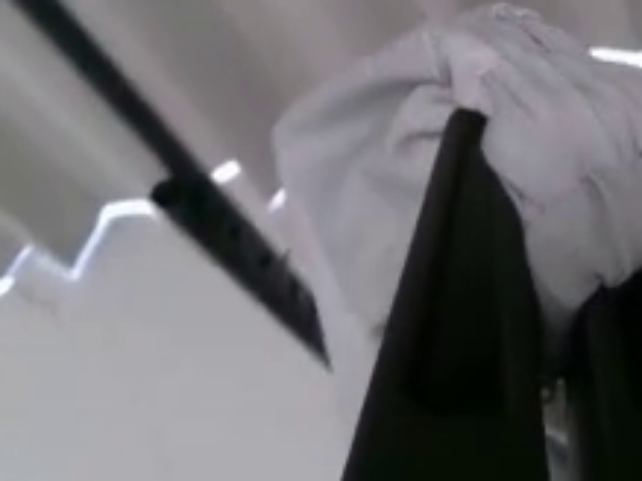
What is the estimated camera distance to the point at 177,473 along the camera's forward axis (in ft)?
4.775

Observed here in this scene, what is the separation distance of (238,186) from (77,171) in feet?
0.869

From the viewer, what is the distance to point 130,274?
167.0 cm

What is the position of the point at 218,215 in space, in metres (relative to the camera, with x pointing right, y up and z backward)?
(-0.070, 0.019, -0.698)

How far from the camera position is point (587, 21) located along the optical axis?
1.390 metres

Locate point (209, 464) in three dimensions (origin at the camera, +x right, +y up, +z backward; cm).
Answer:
(-15.1, -31.9, -143.7)

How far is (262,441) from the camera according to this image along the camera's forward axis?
4.660ft

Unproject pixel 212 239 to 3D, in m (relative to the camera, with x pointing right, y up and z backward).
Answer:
(-0.073, 0.002, -0.695)

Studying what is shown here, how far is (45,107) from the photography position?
4.895ft

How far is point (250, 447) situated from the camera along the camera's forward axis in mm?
1425

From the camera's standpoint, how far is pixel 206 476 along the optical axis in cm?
143.2

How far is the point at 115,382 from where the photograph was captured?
157.6cm

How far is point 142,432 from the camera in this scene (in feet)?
4.959
